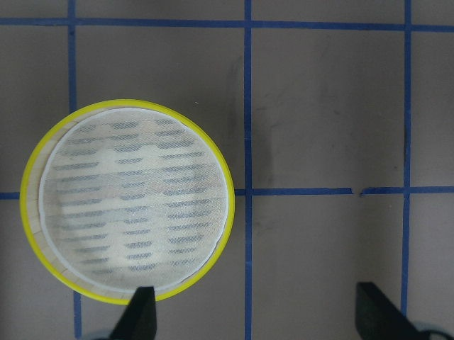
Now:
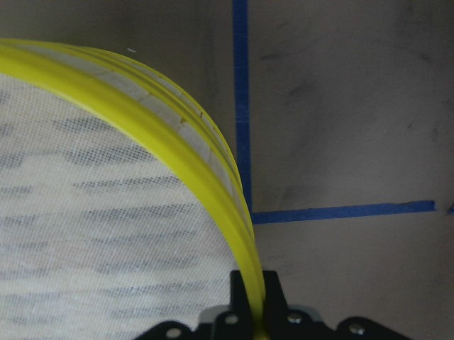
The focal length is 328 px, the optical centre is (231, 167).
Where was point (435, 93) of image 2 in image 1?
[344, 130]
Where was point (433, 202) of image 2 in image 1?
[350, 188]
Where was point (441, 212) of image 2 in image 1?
[356, 195]
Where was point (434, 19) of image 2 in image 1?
[338, 95]
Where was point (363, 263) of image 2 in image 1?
[314, 224]
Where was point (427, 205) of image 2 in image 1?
[347, 190]
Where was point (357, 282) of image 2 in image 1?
[312, 237]
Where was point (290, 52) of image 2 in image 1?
[271, 107]
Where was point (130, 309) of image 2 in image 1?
[192, 213]
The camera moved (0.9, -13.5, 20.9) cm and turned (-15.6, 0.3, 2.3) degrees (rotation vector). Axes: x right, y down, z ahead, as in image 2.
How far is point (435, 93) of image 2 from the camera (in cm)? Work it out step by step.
Same point in image 1: (344, 130)
Lens distortion: small
Corrected for the turn = (344, 130) rotated by (15.6, -0.3, -2.3) degrees = (347, 29)
Disparity in x = 347 - 435 = -88 px
Pixels from centre = 347 - 231 = 116 px
Depth = (focal length × move right - pixels from centre × move ahead) / disparity = (328 × 0.9 - 116 × 20.9) / (-88) = (295.2 - 2424.4) / (-88) = -2129.2 / (-88) = 24.2 cm
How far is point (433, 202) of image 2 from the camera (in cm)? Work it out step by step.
Same point in image 1: (350, 188)
Lens distortion: small
Corrected for the turn = (350, 188) rotated by (15.6, -0.3, -2.3) degrees = (350, 93)
Disparity in y = 93 - 202 = -109 px
Pixels from centre = 93 - 167 = -74 px
Depth = (focal length × move down - pixels from centre × move ahead) / disparity = (328 × (-13.5) - (-74) × 20.9) / (-109) = (-4428 - (-1546.6)) / (-109) = -2881.4 / (-109) = 26.4 cm
